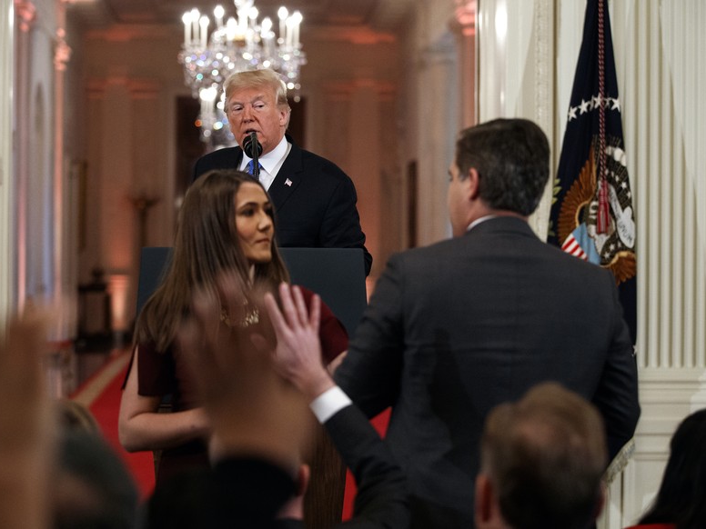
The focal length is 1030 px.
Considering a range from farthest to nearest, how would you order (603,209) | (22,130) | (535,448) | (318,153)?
1. (318,153)
2. (22,130)
3. (603,209)
4. (535,448)

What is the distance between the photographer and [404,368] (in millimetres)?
2443

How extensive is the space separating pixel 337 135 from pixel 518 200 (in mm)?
15204

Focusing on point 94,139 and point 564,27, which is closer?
point 564,27

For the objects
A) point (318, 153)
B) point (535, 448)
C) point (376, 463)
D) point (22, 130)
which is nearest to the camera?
point (535, 448)

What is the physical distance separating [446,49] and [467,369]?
11242mm

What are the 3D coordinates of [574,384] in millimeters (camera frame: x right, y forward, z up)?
(523, 2442, -282)

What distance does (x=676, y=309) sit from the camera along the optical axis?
5266mm

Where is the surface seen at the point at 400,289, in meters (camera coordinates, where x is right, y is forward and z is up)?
(0.11, 2.41, -0.06)

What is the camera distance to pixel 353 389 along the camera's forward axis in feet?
7.92

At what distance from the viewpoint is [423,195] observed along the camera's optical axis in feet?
46.6

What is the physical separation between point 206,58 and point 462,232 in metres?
9.34

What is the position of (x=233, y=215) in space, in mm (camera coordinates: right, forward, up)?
(-335, 2889, 136)

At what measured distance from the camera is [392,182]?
1737cm

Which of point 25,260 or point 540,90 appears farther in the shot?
point 25,260

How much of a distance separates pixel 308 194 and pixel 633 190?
184 centimetres

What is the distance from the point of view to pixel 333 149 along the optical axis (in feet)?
57.4

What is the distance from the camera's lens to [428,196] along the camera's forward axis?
13896mm

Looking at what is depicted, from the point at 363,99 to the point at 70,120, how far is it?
4930mm

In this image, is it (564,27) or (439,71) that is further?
(439,71)

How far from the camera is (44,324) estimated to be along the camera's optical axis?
106 cm

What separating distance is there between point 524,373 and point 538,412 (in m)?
0.85

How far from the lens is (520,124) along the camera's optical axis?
2.47m
